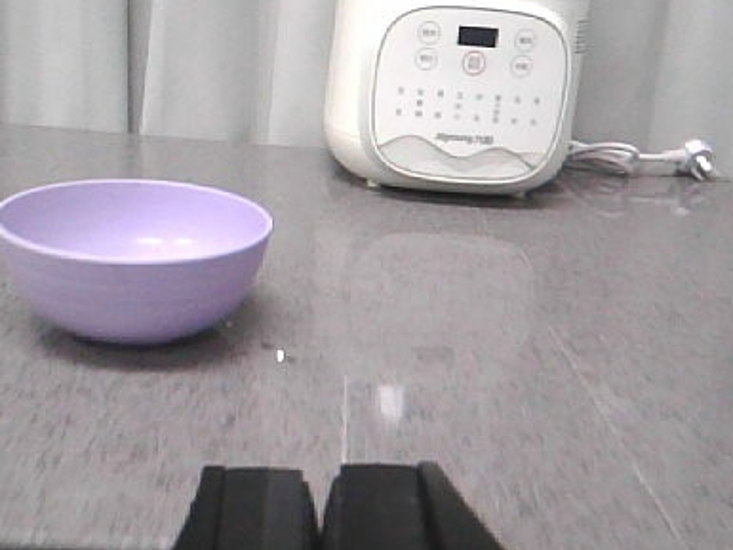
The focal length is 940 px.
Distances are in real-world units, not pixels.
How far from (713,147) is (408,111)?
0.379 metres

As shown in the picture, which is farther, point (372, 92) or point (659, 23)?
point (659, 23)

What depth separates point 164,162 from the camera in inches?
31.88

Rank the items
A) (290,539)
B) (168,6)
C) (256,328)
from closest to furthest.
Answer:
(290,539)
(256,328)
(168,6)

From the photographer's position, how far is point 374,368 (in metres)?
0.456

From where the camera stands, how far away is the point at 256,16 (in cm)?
89.5

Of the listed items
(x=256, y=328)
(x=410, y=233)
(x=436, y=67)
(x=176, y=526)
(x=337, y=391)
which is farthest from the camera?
(x=436, y=67)

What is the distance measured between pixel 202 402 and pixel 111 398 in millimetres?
39

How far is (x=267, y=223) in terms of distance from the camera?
46.9 centimetres

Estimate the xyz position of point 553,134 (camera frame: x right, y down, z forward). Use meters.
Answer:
(0.144, -0.109, 0.742)

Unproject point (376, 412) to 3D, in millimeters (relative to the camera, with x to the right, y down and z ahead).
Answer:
(4, 61, 414)

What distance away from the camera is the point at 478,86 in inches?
28.48

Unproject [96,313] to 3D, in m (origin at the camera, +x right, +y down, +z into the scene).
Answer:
(-0.120, 0.017, 0.413)

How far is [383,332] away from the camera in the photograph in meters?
0.499

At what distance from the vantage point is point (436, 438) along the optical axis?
0.398 m

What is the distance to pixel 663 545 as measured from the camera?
13.48 inches

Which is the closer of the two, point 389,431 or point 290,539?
point 290,539

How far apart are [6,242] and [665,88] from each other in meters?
0.711

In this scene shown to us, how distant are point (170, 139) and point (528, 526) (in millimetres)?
640

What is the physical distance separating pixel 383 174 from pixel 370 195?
0.021 meters

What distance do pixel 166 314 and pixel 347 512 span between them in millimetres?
328

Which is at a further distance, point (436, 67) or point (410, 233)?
point (436, 67)

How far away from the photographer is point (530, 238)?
2.249 feet
